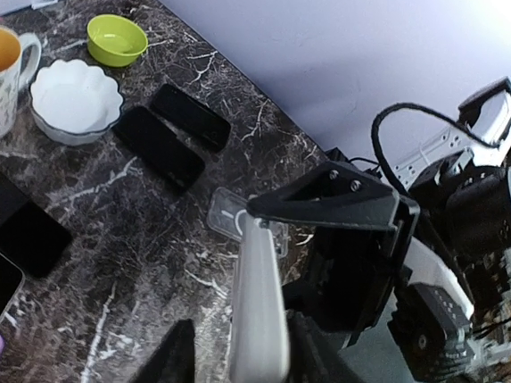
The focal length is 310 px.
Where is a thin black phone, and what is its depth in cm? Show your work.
Location: (171, 104)
Edge pixels: (156, 92), (227, 140)
Apparent size = sqrt((227 - 156)**2 + (140 - 92)**2) = 86 px
Real size ~ 15.3 cm
Depth = focal length * real size / apparent size = 310 * 15.3 / 86 = 55.2 cm
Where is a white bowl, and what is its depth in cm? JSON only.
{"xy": [77, 102], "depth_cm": 40.2}
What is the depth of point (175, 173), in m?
0.45
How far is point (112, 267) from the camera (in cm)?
33.2
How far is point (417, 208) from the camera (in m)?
0.16
